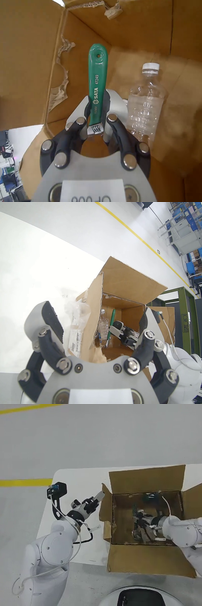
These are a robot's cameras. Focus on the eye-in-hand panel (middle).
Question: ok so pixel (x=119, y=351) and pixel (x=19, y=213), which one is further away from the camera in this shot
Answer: Pixel (x=19, y=213)

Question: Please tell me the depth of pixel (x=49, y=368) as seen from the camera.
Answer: 33.4 cm

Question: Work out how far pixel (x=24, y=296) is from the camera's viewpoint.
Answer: 33.1 cm

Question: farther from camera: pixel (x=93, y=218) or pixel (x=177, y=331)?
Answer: Pixel (x=93, y=218)

